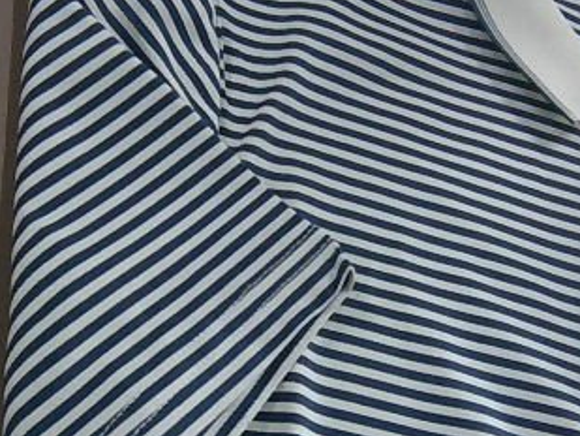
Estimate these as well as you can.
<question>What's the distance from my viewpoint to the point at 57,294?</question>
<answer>24.3 centimetres</answer>
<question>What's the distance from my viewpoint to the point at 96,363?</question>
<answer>23.8 centimetres</answer>
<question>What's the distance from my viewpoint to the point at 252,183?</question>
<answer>28.6 centimetres</answer>
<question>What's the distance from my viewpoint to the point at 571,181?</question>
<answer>34.8 centimetres</answer>
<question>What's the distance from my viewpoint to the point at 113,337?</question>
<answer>24.3 centimetres</answer>
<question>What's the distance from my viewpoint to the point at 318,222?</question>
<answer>29.5 centimetres</answer>
